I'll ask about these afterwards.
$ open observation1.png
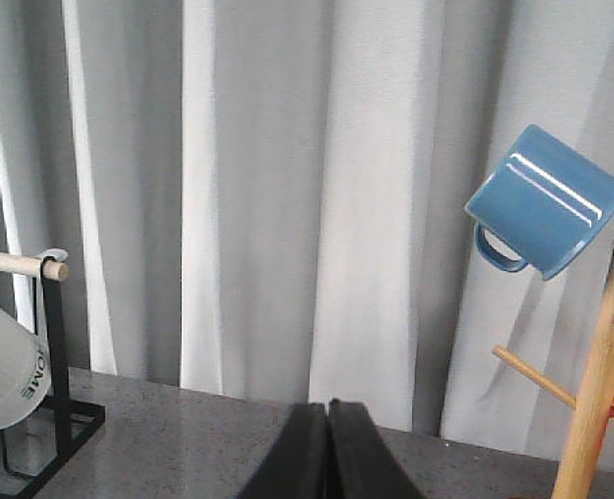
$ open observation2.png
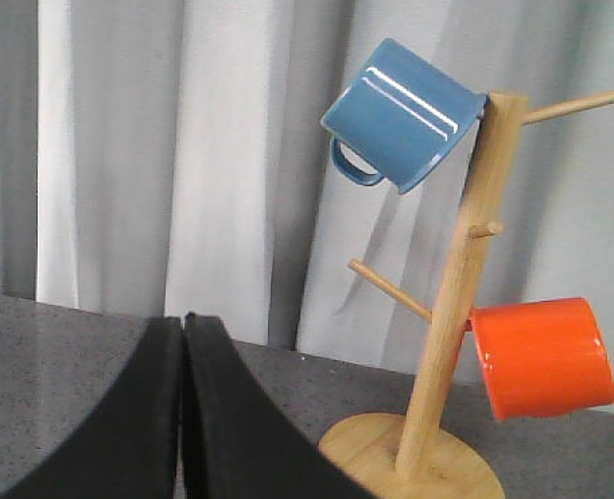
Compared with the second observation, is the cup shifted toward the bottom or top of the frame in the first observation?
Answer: Bottom
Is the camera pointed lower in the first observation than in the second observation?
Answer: No
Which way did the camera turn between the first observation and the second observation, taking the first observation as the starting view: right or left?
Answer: Right
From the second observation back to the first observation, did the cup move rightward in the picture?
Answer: Yes
